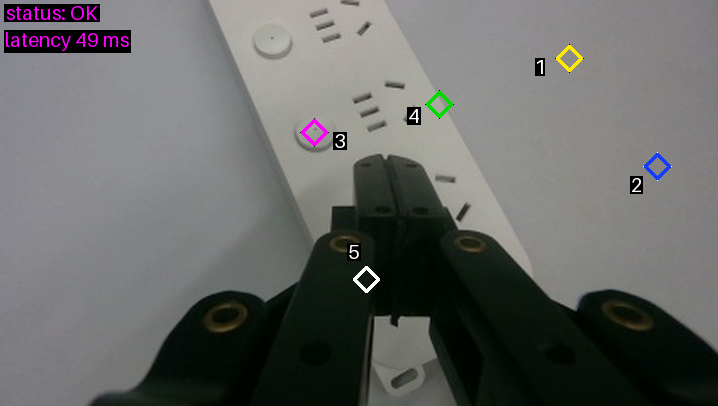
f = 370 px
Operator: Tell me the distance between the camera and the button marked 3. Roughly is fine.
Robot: 133 millimetres
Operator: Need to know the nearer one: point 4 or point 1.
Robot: Point 4
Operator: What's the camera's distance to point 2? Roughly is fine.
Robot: 179 millimetres
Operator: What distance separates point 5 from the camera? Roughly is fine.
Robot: 64 millimetres
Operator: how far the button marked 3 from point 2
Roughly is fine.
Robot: 170 millimetres
